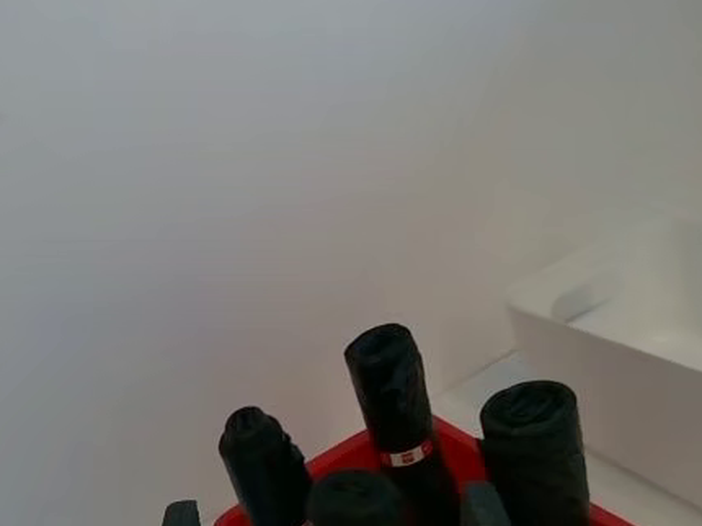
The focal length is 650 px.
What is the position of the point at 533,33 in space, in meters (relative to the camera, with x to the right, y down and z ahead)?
(0.165, -0.210, 0.614)

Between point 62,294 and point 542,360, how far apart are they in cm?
36.1

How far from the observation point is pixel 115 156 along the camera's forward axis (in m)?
0.444

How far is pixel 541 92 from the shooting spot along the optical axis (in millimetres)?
631

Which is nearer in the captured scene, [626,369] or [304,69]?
[626,369]

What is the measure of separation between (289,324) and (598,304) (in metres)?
0.280

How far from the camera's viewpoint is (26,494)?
446 mm

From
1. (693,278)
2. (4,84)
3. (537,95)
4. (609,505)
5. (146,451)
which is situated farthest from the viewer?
(537,95)

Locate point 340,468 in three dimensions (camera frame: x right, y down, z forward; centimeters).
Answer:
(-0.8, 14.7, 45.5)

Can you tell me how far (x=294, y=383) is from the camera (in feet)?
1.798

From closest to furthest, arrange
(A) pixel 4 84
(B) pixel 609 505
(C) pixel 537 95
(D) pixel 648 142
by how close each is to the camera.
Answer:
1. (A) pixel 4 84
2. (B) pixel 609 505
3. (C) pixel 537 95
4. (D) pixel 648 142

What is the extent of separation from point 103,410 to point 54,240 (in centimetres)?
13.2

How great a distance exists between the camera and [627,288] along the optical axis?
60.2cm

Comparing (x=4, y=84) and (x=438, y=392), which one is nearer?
(x=4, y=84)

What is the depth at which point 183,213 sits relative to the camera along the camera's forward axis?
474mm

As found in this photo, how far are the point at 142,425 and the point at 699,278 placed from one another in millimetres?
484

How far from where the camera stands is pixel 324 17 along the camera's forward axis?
0.506 meters

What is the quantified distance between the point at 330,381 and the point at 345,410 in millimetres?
35

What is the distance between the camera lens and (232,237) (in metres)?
0.497

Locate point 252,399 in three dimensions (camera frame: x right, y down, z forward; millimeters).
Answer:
(-83, 114, 530)

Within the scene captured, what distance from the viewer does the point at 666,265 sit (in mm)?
595

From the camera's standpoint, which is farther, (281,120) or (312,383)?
(312,383)

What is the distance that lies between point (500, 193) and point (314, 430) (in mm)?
283
